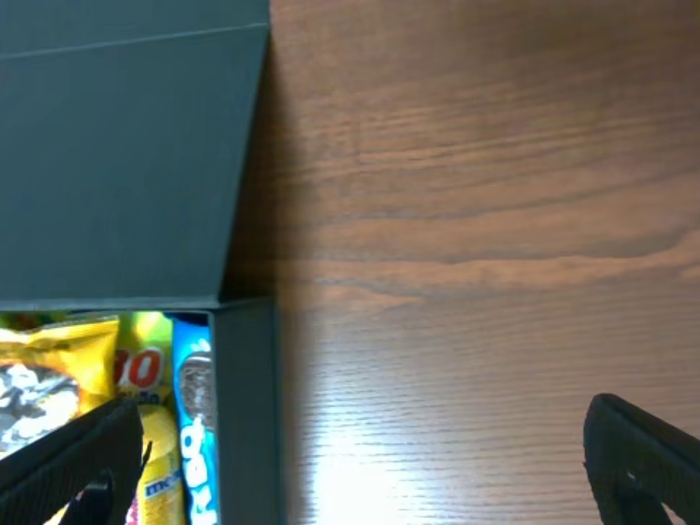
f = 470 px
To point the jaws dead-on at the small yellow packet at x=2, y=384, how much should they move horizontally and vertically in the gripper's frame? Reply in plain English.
Go 194 millimeters to the left and 97 millimeters down.

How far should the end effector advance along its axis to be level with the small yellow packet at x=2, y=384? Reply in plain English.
Approximately 131 millimeters.

